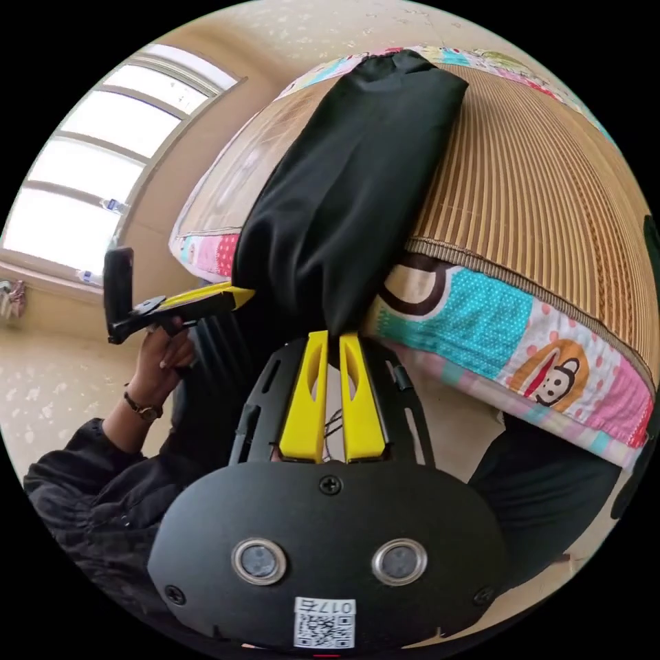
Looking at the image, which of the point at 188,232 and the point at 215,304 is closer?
the point at 215,304

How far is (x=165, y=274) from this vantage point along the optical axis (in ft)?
3.020

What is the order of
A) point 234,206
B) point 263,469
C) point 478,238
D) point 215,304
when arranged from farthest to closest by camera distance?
point 234,206, point 215,304, point 478,238, point 263,469

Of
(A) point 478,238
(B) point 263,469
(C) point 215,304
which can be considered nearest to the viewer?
(B) point 263,469

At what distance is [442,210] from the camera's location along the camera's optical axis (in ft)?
0.381

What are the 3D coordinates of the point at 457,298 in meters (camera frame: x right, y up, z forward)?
(0.090, 0.026, 0.113)

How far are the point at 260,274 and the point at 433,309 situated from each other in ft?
0.557

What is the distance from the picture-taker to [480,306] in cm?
10.5

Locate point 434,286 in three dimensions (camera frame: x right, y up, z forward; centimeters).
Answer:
(7.5, 3.5, 12.0)

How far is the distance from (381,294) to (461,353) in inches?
3.02

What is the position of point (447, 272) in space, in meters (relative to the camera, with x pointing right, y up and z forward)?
(0.084, 0.044, 0.114)

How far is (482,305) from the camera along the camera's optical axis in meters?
0.104

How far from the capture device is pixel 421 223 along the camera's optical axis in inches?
4.85

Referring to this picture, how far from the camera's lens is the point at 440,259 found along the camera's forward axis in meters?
0.116

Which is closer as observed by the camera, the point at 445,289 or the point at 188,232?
the point at 445,289

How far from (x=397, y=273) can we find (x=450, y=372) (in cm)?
9.1

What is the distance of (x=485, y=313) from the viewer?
0.342 ft

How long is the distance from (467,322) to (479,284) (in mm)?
28

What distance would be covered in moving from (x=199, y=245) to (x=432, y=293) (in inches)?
19.13

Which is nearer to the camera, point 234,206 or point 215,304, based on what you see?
point 215,304

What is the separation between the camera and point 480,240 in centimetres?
10.2

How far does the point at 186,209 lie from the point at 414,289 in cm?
90.5

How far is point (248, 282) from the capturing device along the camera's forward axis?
19.7cm
